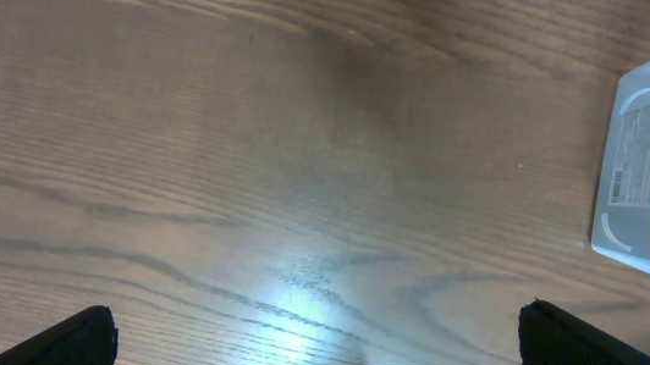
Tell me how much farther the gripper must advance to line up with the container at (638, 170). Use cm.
19.0 centimeters
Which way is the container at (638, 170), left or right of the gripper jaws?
Right
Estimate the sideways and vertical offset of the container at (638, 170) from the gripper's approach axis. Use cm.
22.5 centimeters to the right, then 4.6 centimeters down
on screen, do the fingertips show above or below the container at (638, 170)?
Below
